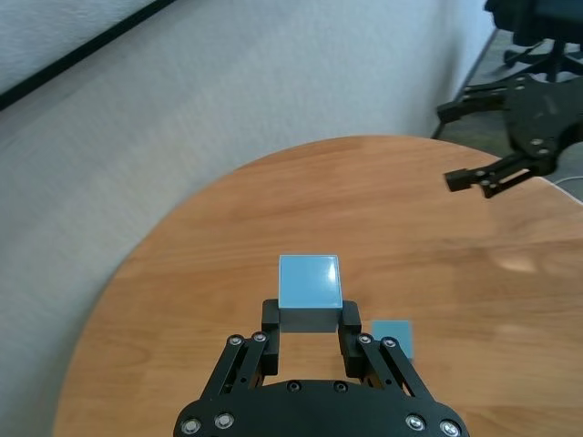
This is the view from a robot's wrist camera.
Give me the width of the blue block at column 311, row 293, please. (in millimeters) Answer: Roughly 29 mm.
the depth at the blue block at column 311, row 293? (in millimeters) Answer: Close to 169 mm.
